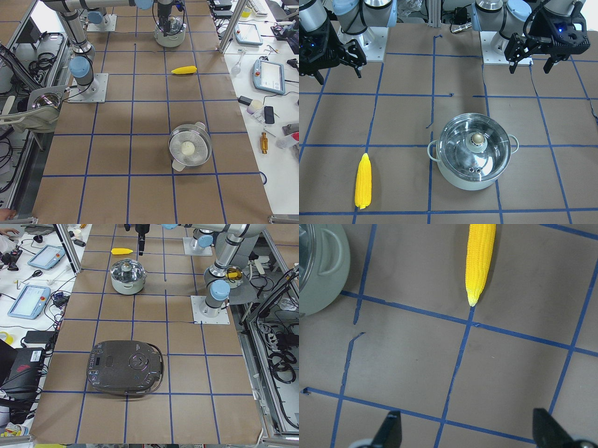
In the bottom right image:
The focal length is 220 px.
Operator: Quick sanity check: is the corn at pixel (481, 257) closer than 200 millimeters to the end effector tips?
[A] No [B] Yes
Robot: [A] No
